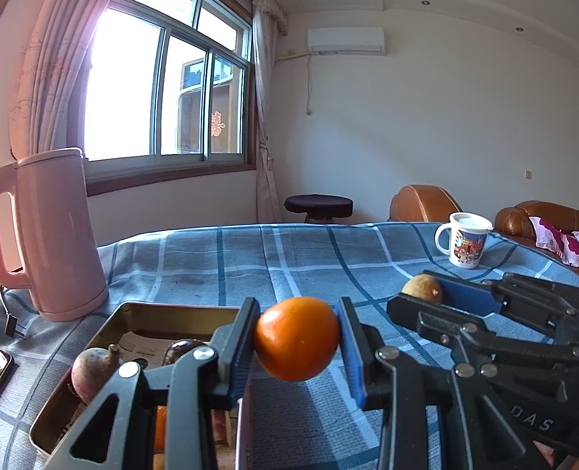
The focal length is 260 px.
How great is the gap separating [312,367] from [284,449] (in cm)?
11.5

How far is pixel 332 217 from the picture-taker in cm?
224.7

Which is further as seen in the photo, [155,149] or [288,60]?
[288,60]

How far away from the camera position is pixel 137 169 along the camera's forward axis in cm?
119.1

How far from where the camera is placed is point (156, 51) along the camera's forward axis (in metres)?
1.113

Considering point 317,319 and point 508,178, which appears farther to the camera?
point 508,178

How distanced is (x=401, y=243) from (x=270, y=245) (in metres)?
0.266

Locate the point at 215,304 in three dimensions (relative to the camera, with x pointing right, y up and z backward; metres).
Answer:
(-0.101, -0.094, -0.330)

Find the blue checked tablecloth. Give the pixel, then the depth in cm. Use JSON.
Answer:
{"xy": [261, 263], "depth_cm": 41.6}

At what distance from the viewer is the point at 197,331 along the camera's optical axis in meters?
0.253

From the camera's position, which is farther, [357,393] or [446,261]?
[446,261]

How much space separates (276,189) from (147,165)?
1620mm

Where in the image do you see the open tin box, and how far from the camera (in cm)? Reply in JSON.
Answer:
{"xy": [169, 321], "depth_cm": 24.6}

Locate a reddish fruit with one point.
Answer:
(91, 374)

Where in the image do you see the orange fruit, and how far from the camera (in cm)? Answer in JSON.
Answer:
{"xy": [296, 338], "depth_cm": 8.9}

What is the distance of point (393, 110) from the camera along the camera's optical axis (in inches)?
85.59

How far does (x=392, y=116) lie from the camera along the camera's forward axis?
2.195 m

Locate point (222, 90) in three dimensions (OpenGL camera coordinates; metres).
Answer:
(-0.588, 1.257, -1.931)

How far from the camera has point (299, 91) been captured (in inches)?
94.27

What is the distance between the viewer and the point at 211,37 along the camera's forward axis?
1599 mm

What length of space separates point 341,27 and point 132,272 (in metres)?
2.948
